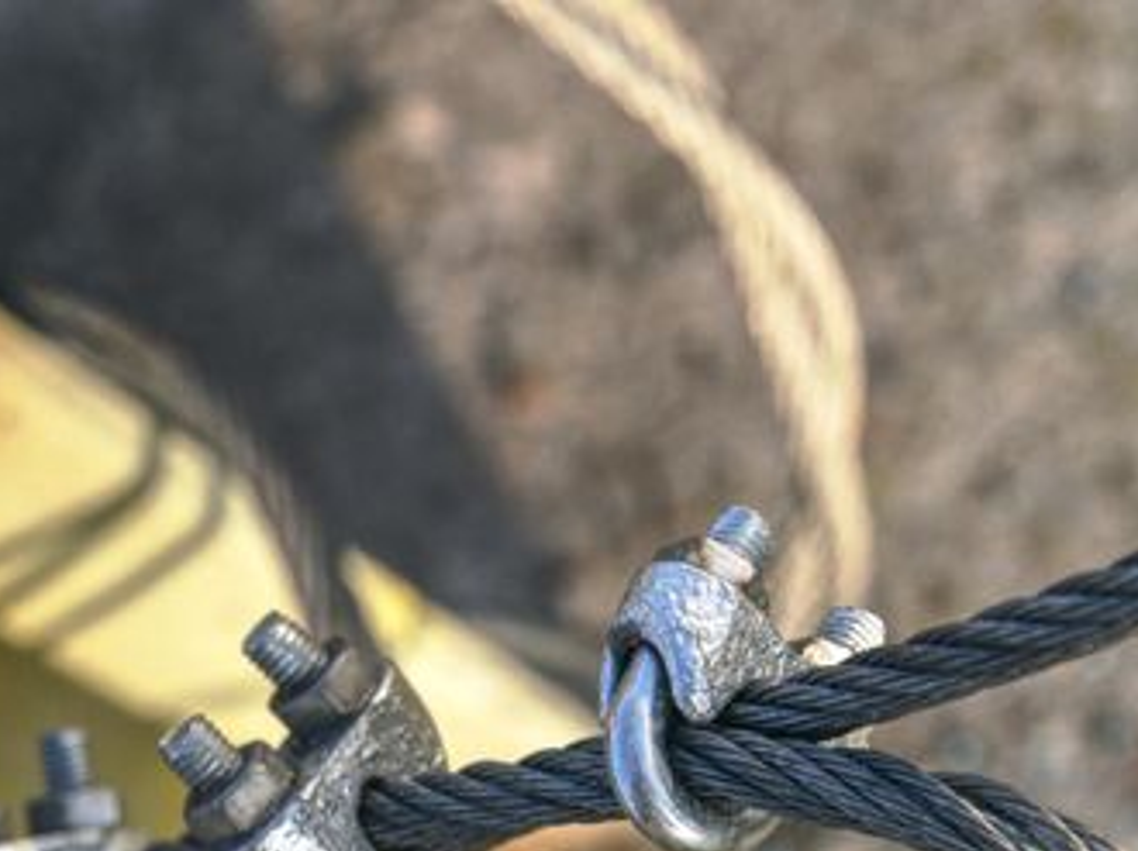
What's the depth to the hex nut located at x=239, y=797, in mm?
487 mm.
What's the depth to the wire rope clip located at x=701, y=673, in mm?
451 mm.
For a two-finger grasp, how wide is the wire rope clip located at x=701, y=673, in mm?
About 39 mm, judging by the image.
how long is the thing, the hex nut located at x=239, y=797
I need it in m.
around 0.018 m
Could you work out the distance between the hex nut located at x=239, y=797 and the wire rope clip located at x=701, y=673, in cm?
Roughly 7.8 cm.
